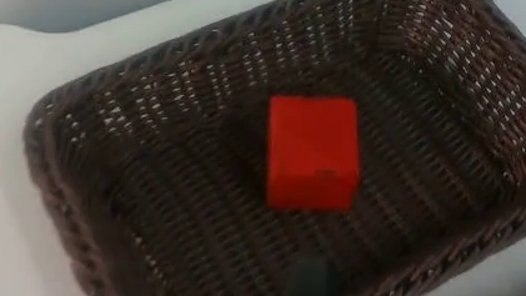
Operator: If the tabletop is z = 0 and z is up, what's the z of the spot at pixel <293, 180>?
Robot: Around 65 millimeters.
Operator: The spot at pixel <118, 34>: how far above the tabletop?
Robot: Around 0 millimeters.
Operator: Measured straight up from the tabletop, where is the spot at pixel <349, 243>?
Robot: Around 20 millimeters.
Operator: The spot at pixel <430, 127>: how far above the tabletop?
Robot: Around 19 millimeters.
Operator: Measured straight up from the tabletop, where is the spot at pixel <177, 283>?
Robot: Around 19 millimeters.
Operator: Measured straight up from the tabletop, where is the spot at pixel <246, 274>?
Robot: Around 19 millimeters.
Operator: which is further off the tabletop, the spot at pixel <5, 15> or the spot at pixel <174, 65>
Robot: The spot at pixel <174, 65>.
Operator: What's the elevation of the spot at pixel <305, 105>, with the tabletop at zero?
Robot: Around 72 millimeters.
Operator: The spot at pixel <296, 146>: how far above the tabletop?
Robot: Around 72 millimeters.
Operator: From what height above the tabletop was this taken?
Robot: Around 444 millimeters.
